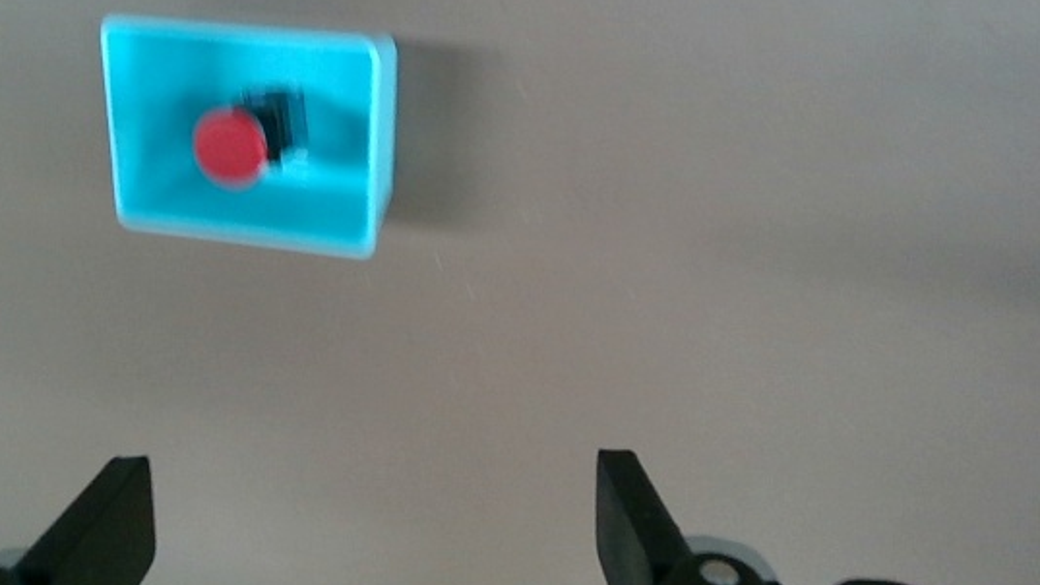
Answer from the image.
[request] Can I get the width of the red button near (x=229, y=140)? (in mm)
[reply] 37 mm.
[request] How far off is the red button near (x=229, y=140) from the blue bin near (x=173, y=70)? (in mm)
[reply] 81 mm.
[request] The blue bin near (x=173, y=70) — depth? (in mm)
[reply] 420 mm.
